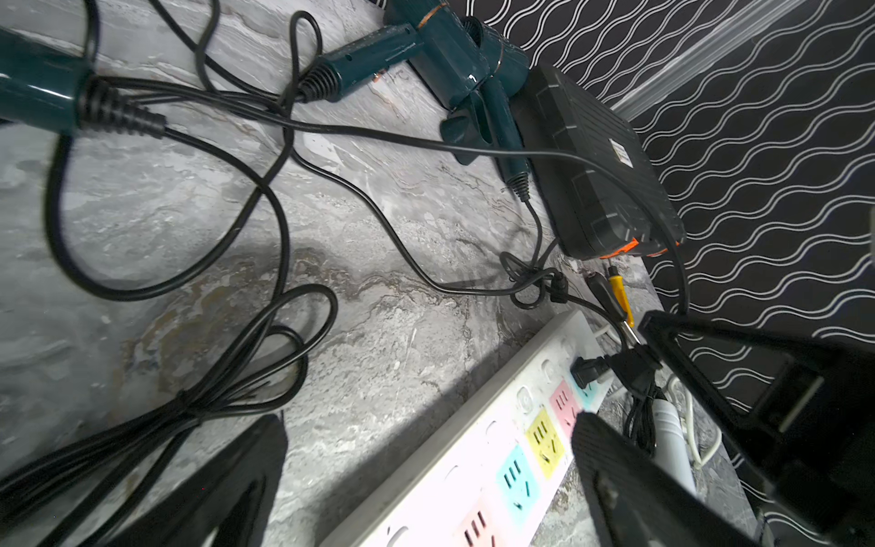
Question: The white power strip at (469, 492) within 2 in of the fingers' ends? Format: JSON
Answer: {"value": false}

